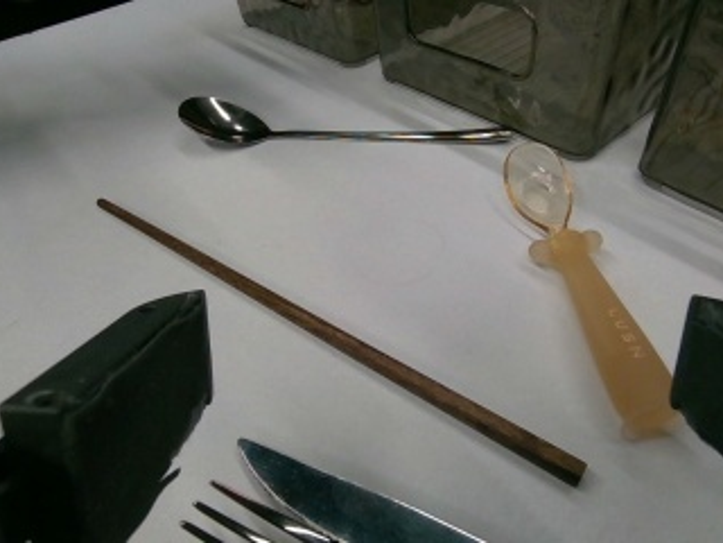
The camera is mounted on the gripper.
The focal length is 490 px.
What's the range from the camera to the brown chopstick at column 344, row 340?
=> 17.6 cm.
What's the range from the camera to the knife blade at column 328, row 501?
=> 13.5 cm.
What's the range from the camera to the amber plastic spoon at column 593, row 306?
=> 15.5 cm.
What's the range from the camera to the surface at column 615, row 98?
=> 20.8 cm.
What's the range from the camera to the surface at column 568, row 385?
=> 15.1 cm.
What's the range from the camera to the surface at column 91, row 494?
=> 5.7 cm.
